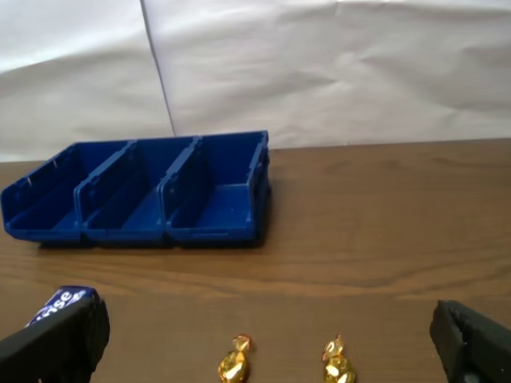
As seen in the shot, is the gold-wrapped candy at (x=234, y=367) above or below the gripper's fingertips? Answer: below
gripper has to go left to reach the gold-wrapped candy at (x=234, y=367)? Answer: yep
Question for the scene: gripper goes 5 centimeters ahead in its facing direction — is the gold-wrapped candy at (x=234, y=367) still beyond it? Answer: yep
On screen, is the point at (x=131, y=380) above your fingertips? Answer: nope
